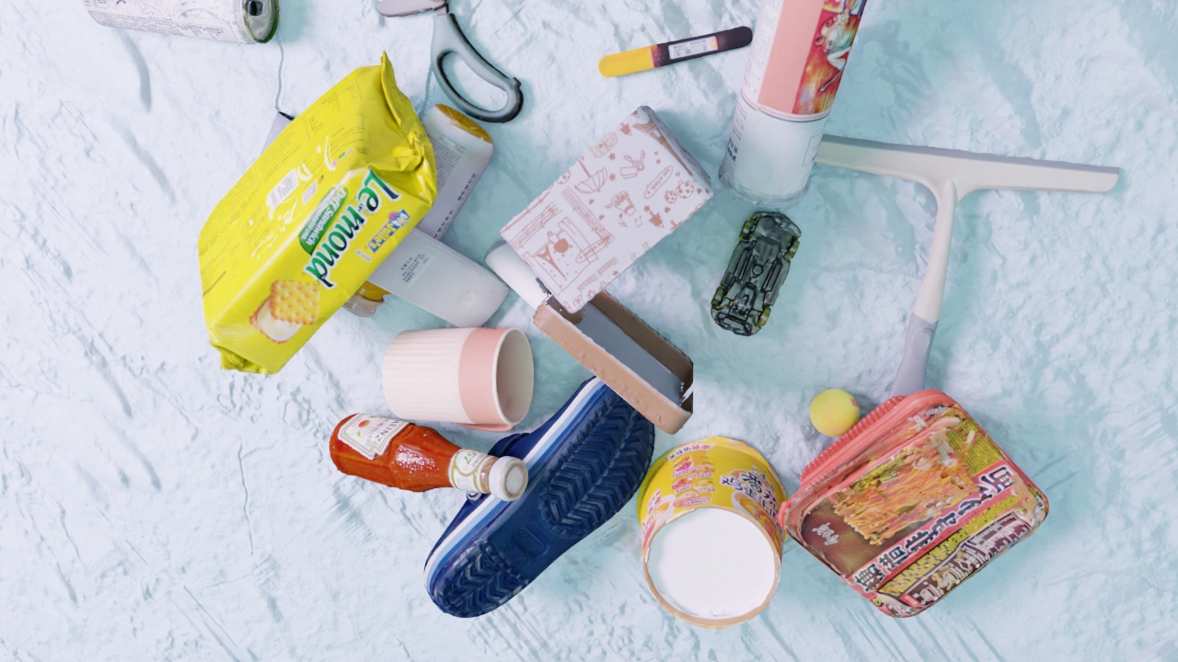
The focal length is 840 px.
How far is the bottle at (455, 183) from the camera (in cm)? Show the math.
Opposite edges: (453, 108), (368, 316)
True size across the view ≈ 18.9 cm
Size in pixels = sqrt((453 - 368)^2 + (316 - 108)^2) = 225 px
Distance = focal length * true size / size in pixels = 840 * 18.9 / 225 = 70.6 cm
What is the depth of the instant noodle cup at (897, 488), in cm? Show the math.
Opposite edges: (833, 571), (985, 429)
True size across the view ≈ 16.8 cm
Size in pixels = sqrt((985 - 833)^2 + (571 - 429)^2) = 208 px
Distance = focal length * true size / size in pixels = 840 * 16.8 / 208 = 67.8 cm
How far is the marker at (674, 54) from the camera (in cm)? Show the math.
Opposite edges: (599, 69), (752, 34)
True size across the view ≈ 12.6 cm
Size in pixels = sqrt((752 - 599)^2 + (69 - 34)^2) = 157 px
Distance = focal length * true size / size in pixels = 840 * 12.6 / 157 = 67.4 cm
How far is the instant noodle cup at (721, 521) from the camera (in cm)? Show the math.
Opposite edges: (711, 437), (711, 628)
True size across the view ≈ 16.2 cm
Size in pixels = 628 - 437 = 191 px
Distance = focal length * true size / size in pixels = 840 * 16.2 / 191 = 71.2 cm
